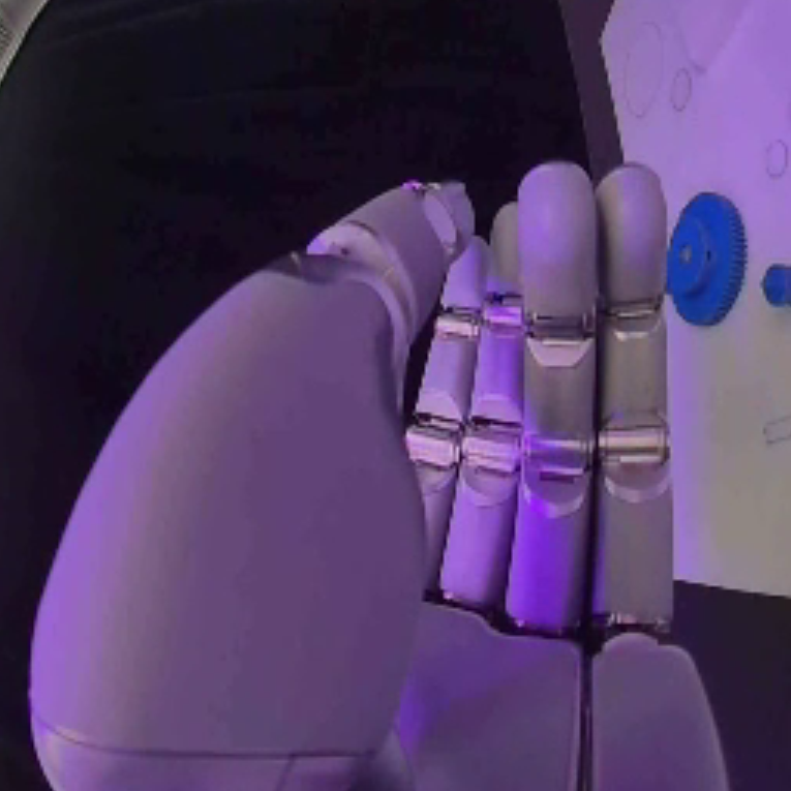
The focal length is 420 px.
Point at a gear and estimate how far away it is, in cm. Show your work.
Pixel: (705, 262)
Opposite edges: (707, 193), (707, 327)
Span in pixels = 327 − 193 = 134 px
Real span ≈ 5.8 cm
Distance = focal length × real span ÷ span in pixels = 420 × 5.8 ÷ 134 = 18.2 cm
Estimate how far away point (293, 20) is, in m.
0.85
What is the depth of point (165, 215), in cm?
78.6
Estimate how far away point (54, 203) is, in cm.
84.6
